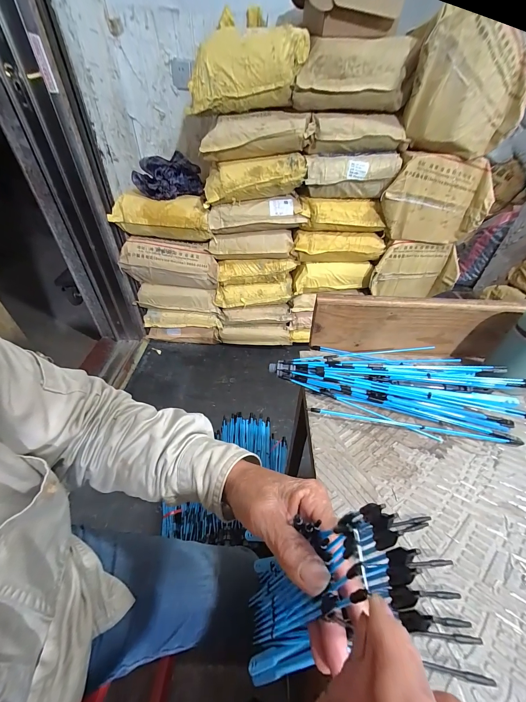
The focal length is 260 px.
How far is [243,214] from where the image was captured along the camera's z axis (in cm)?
113.6

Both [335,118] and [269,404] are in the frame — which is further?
[269,404]

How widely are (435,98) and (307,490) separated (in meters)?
1.300

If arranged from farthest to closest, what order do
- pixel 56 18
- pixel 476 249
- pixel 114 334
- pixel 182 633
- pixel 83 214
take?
pixel 476 249 > pixel 114 334 > pixel 83 214 > pixel 56 18 > pixel 182 633

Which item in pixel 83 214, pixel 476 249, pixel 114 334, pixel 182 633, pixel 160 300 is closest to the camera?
pixel 182 633

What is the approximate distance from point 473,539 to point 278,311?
4.085ft

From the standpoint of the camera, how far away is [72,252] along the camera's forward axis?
1.225m

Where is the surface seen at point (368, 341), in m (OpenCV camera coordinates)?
(0.172, -0.015, 0.433)

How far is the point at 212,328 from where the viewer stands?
4.943ft

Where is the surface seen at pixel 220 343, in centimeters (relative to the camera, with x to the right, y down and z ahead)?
(-25.2, -4.3, 155.3)

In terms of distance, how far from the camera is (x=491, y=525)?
262 millimetres

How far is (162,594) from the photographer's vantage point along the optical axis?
14.21 inches

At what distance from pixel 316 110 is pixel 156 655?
1.426 m

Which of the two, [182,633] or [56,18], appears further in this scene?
[56,18]

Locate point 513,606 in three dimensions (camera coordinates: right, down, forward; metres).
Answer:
(0.206, 0.211, 0.218)

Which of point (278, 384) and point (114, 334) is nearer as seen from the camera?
point (278, 384)

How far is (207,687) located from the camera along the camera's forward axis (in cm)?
63.4

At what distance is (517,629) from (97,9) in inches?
74.36

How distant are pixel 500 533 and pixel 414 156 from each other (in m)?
1.205

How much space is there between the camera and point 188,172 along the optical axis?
1.162m

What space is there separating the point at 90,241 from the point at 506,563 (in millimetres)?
1525

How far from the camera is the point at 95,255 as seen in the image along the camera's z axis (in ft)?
4.030

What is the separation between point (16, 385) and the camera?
0.671 ft
